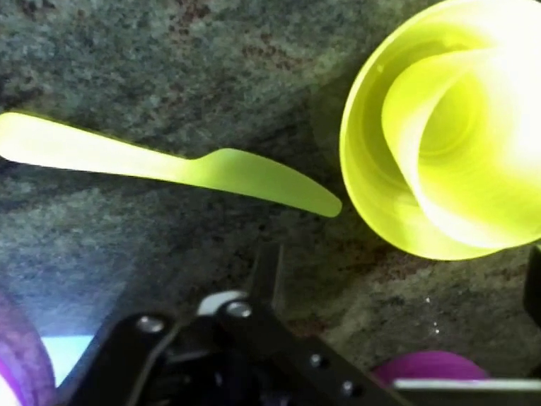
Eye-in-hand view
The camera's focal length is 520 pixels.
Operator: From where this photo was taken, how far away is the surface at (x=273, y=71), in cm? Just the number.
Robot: 25.5
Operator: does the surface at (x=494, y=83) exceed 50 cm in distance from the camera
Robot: No
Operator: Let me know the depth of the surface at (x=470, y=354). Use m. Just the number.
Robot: 0.329
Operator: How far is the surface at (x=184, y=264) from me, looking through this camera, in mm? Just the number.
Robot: 290
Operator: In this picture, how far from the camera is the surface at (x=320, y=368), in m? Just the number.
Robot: 0.090
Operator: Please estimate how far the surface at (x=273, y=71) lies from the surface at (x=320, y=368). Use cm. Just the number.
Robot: 18.9
